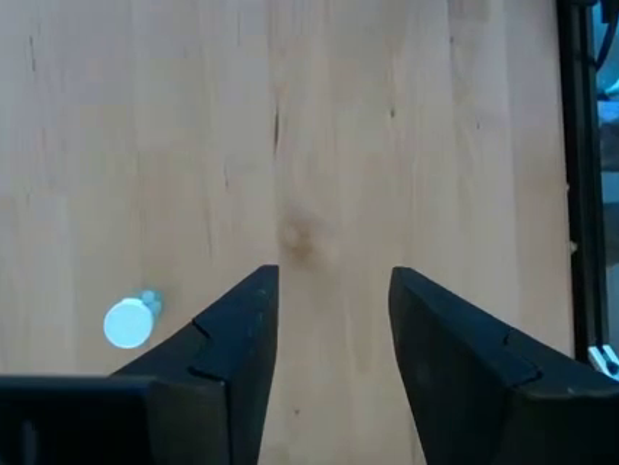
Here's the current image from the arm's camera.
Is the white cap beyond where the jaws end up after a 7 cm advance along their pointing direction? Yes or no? Yes
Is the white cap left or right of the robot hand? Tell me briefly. Left, I think.
